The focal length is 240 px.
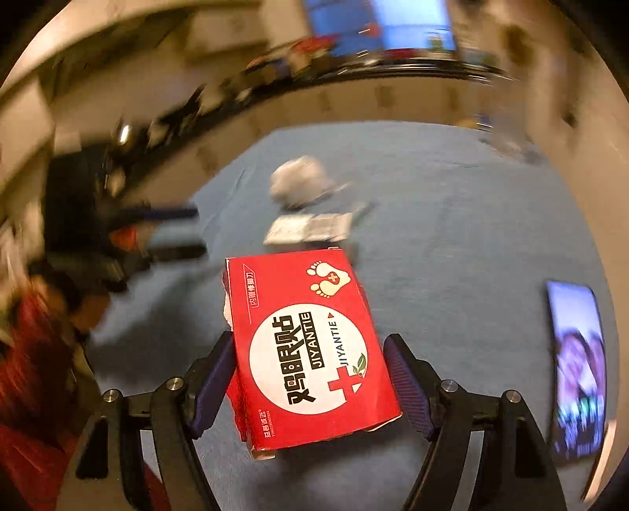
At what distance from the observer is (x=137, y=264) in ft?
0.417

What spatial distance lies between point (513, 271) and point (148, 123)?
1484mm

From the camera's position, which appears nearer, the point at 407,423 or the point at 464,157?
the point at 407,423

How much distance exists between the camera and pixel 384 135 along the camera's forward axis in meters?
0.411

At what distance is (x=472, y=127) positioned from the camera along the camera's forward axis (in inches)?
22.45

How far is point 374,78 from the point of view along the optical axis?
39.77 inches

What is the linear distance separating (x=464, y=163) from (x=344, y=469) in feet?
1.344

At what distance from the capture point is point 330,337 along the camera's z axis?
0.379 feet

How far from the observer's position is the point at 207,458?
0.133 m

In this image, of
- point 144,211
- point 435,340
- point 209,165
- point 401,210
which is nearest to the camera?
point 435,340

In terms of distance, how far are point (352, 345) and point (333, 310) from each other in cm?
2.1

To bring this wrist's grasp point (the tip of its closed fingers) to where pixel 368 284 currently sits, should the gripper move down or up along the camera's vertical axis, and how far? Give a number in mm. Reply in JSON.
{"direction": "up", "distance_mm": 25}

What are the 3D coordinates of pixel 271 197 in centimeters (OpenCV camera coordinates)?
(-5.9, -11.1, 34.9)

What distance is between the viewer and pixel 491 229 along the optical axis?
20.4 cm

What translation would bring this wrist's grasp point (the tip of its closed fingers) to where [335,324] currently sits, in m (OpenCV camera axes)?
(0.012, -0.010, -0.010)

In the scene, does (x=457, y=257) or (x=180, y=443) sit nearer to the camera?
(x=180, y=443)

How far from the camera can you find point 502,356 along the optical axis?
0.129 m

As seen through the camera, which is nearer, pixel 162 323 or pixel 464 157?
pixel 162 323

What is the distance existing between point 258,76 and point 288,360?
5.995 feet

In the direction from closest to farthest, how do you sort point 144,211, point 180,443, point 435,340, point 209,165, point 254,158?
point 180,443 < point 435,340 < point 144,211 < point 254,158 < point 209,165

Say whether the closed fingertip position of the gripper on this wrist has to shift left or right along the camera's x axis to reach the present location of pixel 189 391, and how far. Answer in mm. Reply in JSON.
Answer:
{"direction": "left", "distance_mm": 43}

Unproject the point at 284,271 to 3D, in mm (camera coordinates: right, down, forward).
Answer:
(-15, 0, 134)

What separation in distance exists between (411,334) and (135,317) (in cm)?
32.6

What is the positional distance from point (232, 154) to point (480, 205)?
1285 millimetres

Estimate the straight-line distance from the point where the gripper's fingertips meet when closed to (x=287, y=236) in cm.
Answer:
11.8

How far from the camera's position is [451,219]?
0.752 ft

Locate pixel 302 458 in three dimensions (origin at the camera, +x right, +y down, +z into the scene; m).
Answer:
(-0.006, 0.125, 0.125)
